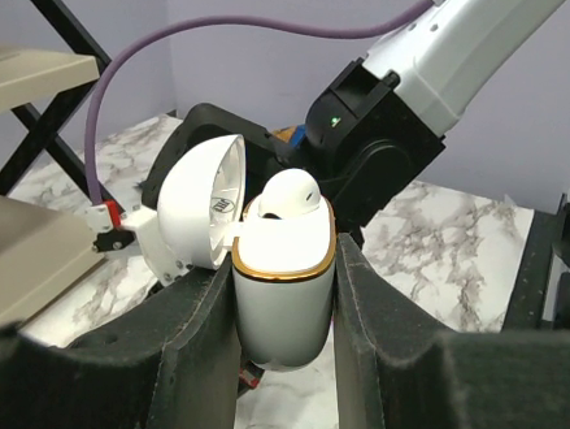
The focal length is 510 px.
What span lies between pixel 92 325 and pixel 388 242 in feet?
1.154

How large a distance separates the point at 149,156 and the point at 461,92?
2.114 ft

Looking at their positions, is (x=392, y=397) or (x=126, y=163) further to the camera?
(x=126, y=163)

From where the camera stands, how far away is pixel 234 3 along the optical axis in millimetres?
868

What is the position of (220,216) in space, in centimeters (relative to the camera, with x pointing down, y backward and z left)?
(0.0, -13.0, 1.6)

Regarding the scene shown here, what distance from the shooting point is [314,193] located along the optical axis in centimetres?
13.3

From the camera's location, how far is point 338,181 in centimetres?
29.4

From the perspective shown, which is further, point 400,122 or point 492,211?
point 492,211

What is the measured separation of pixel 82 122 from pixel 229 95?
0.267 meters

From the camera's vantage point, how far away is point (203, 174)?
11.8 cm

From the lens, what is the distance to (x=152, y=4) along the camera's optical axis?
0.917 metres

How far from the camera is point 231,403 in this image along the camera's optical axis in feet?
0.400

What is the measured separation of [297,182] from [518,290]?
1.676 ft

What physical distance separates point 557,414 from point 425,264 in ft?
1.953

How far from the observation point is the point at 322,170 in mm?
314

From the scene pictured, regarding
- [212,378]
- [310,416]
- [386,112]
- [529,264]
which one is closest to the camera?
[212,378]

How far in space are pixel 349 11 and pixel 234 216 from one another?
71.9cm

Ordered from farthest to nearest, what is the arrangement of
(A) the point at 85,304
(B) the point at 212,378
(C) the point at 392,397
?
1. (A) the point at 85,304
2. (B) the point at 212,378
3. (C) the point at 392,397

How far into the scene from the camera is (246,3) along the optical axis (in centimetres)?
85.7

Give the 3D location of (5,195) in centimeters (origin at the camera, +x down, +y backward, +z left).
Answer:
(-2.6, -68.7, 36.8)

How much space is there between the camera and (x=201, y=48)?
37.51 inches

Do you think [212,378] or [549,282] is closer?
[212,378]

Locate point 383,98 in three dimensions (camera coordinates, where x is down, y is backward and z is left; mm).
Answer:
(-66, -283, -56)
